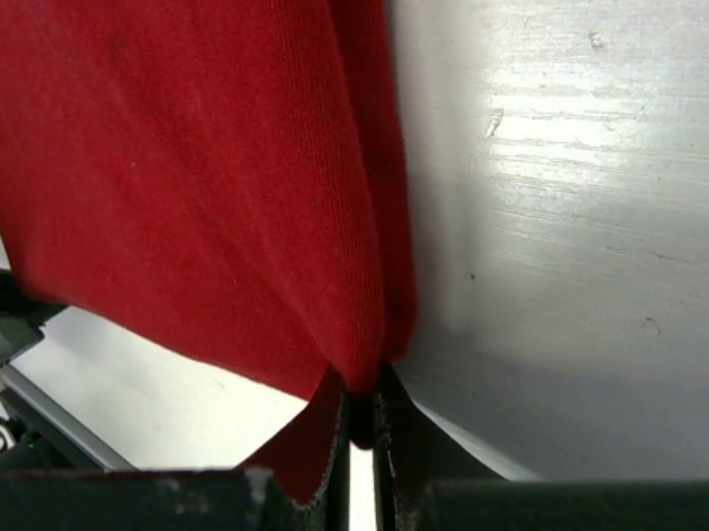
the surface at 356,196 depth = 11.5 cm
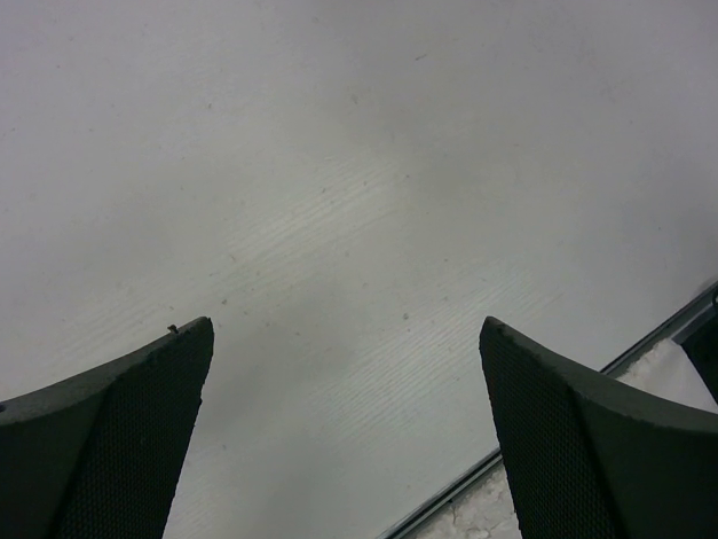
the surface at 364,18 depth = 33.2 cm
